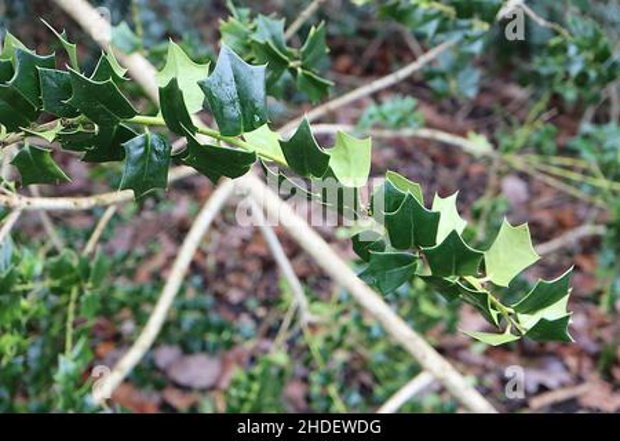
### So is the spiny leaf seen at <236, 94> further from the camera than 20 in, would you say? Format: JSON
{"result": false}

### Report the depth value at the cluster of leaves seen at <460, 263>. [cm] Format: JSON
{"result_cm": 44.1}

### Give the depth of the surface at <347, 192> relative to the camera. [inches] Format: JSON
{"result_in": 17.8}

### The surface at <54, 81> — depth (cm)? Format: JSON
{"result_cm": 42.9}

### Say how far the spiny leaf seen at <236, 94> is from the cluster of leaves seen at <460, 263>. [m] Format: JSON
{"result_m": 0.116}

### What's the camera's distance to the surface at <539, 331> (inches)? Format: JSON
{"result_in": 17.5}

